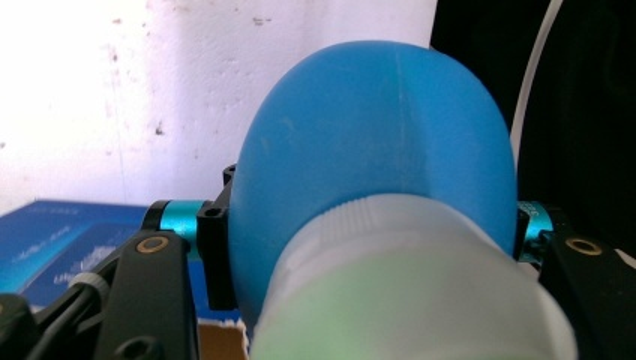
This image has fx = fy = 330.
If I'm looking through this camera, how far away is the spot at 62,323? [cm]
Roughly 6.9 cm
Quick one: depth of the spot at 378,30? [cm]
Roughly 30.3 cm
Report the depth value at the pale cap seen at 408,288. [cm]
Roughly 5.3 cm
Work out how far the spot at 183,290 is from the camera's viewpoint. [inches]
Roughly 2.8 in
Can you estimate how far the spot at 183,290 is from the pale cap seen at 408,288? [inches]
Roughly 1.9 in
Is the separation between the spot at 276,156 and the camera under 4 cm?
No
